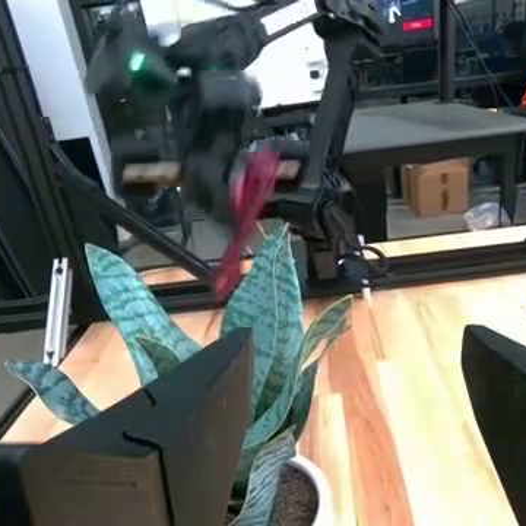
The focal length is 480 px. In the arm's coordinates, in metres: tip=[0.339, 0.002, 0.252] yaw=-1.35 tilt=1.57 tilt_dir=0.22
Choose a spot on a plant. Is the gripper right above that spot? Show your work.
Plant: at (268, 333)
Where the gripper would land: below the image
Gap right in the image ~ -0.046 m
Gap up in the image ~ 0.137 m
Image right, in the arm's axes = (cos(yaw), sin(yaw)) = (cos(-1.35), sin(-1.35)) = (0.219, -0.976)
Image up, in the arm's axes = (-sin(yaw), cos(yaw)) = (0.976, 0.219)
Move = gap right * image right + gap up * image up = -0.046 * (0.219, -0.976) + 0.137 * (0.976, 0.219) = (0.124, 0.075) m
New position = tip + move = (0.339, 0.002) + (0.124, 0.075) = (0.463, 0.077) m
Length of the move = sqrt(0.124**2 + 0.075**2) = 0.145 m
Lined up (within 0.02 m)? 0.145 >= 0.02, so no
